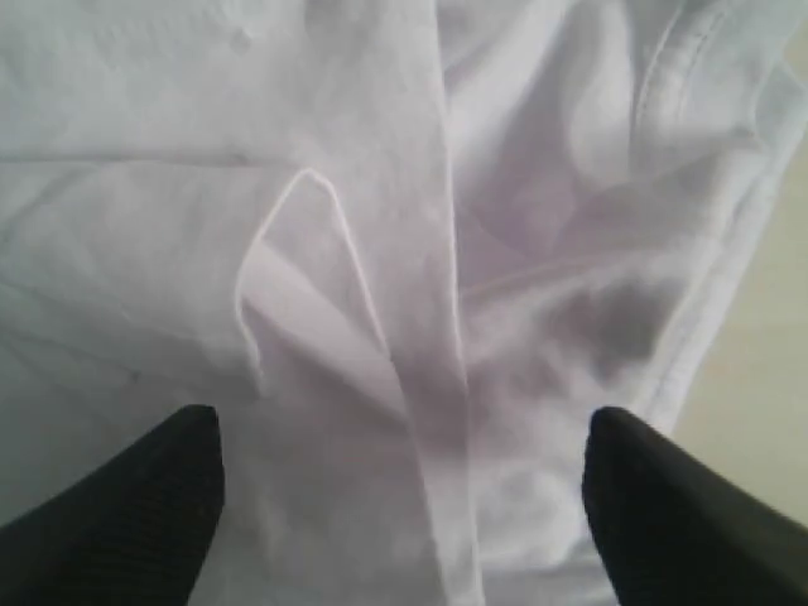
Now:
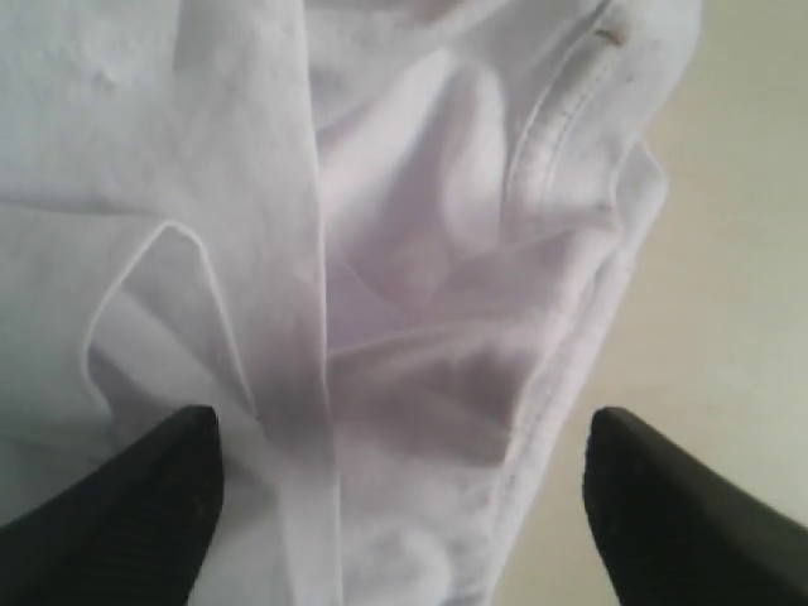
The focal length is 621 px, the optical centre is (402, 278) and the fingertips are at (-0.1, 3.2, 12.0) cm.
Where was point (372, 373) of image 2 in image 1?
[505, 309]
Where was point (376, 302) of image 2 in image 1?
[494, 245]
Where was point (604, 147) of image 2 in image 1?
[742, 68]
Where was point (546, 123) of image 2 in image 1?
[677, 46]
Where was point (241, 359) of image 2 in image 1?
[374, 302]
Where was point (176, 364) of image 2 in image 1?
[314, 309]
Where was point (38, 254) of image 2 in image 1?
[187, 206]
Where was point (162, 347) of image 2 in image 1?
[301, 293]
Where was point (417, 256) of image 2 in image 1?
[540, 197]
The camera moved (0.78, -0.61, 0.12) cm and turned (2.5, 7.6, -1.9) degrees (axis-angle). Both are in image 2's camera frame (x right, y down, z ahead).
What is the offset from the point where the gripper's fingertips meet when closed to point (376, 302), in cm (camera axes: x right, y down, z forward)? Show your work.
Same point in image 1: (494, 245)
Lens distortion: small
Without the rotation = (494, 245) rotated by (-2.5, -7.6, 1.9) degrees = (411, 274)
Parallax in x = 411 - 376 = 35 px
Pixels from centre = 411 - 402 = 9 px
Depth = (focal length * move right - pixels from centre * move ahead) / parallax = (621 * 0.78 - 9 * 0.12) / 35 = (484.38 - 1.08) / 35 = 483.3 / 35 = 13.8 cm
Right of the camera = (x - centre x) * depth / focal length = (376 - 402) * 13.8 / 621 = -0.6 cm
Down from the camera = (y - centre y) * depth / focal length = (302 - 278) * 13.8 / 621 = 0.5 cm
From the fingertips = (right, down, depth) - fingertips = (-0.6, 0.5, 13.8) - (-0.1, 3.2, 12.0) = (-0.5, -2.7, 1.8) cm
Would the fingertips close on that exact spot? no
